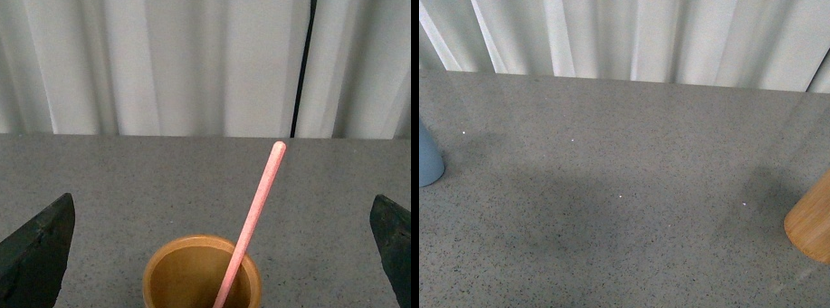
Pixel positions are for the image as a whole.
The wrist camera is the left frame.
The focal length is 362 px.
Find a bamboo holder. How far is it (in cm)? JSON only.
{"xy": [202, 285], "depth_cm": 30.1}
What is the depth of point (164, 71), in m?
0.604
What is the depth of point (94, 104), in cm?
66.8
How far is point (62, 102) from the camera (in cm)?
64.4
